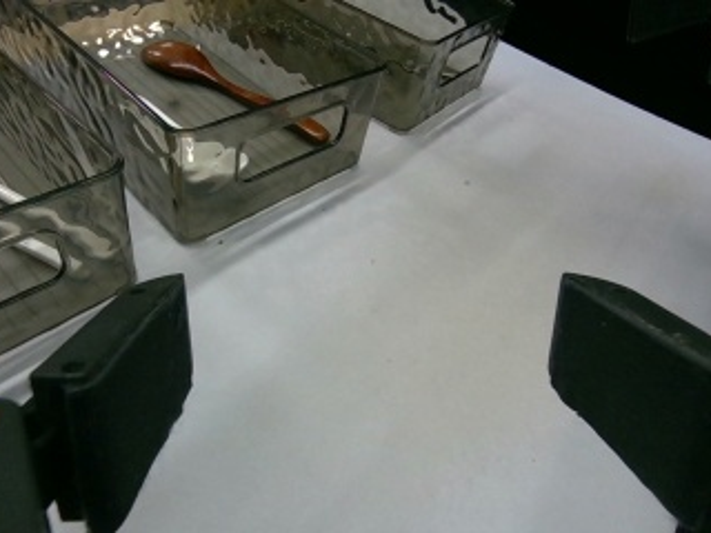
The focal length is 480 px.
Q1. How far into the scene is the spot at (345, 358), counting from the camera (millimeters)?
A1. 245 mm.

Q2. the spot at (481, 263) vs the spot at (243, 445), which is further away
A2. The spot at (481, 263).

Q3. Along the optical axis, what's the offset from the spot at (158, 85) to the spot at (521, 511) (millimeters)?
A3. -158 mm.

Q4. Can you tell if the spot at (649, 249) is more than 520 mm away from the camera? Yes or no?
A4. No.

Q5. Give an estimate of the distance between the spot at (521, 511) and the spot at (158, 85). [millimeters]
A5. 372 mm.

